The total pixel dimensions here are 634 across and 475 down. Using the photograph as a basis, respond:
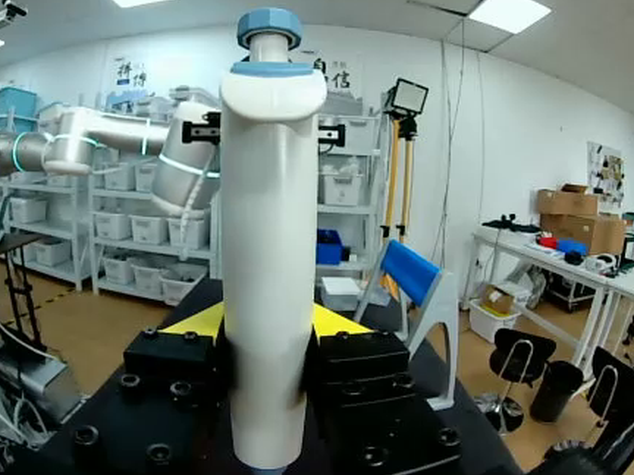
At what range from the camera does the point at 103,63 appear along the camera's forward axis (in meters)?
2.300

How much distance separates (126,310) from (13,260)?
1.779 m

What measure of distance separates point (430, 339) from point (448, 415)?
1.960 metres

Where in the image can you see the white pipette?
(266, 276)

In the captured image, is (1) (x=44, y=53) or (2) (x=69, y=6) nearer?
(2) (x=69, y=6)

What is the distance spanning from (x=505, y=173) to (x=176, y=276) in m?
3.332

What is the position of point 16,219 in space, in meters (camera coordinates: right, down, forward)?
(-3.050, -0.048, 2.066)

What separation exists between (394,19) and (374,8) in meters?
0.271

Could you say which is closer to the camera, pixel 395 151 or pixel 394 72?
pixel 395 151

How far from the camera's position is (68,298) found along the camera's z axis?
2003 millimetres

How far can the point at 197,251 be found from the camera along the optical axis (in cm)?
223.2

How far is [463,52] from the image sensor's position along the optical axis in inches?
100.12

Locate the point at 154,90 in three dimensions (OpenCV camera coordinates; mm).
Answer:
(-1533, -1394, 2422)

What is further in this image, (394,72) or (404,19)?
(394,72)

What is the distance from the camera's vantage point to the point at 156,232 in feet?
7.185

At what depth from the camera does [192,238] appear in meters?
2.235

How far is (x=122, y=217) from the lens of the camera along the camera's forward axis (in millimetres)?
2161

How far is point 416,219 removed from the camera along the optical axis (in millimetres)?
2822
